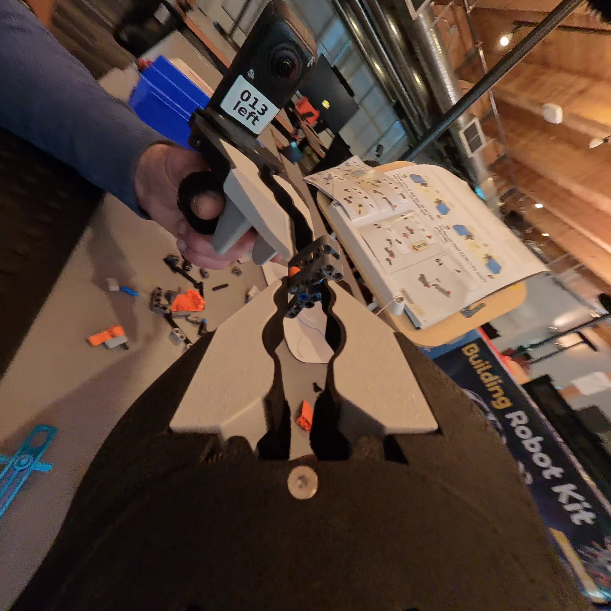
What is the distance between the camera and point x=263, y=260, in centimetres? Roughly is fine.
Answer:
20
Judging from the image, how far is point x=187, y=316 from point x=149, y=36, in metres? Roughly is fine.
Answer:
2.18
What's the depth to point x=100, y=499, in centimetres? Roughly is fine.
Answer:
5
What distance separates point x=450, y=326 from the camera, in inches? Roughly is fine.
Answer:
14
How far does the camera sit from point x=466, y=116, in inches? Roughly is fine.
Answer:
176
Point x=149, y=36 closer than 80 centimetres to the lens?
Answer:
No.
